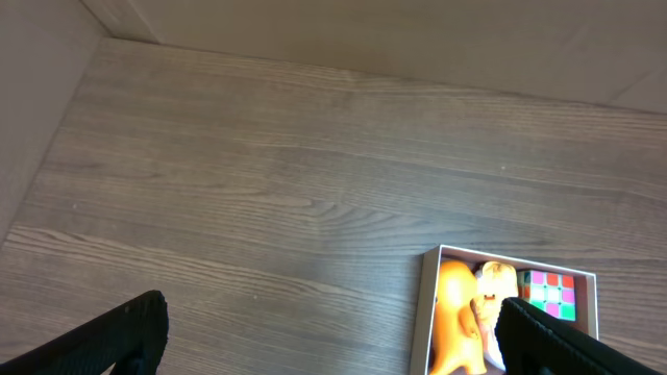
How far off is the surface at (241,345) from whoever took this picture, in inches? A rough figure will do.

Roughly 19 in.

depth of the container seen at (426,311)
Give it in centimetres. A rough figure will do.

Roughly 43 cm.

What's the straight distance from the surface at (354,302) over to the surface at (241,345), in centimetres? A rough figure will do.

roughly 17 cm

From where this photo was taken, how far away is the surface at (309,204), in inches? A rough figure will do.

Approximately 21 in.

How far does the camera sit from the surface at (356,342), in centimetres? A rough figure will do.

Looks like 48 cm.

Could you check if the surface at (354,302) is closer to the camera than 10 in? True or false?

false

